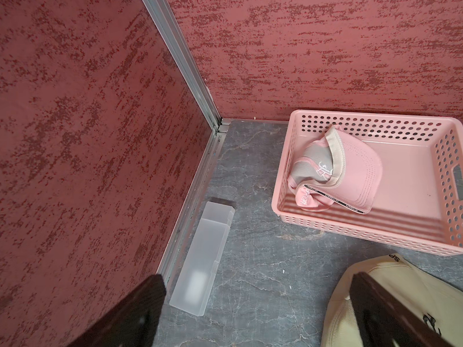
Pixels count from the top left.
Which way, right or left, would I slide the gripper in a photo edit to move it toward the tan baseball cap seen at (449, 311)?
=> right
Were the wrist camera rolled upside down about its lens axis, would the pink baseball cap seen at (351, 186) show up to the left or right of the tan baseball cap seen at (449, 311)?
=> right
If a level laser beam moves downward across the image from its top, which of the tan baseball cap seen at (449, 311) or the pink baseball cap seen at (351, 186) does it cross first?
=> the pink baseball cap
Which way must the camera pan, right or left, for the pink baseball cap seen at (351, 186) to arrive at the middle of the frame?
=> right
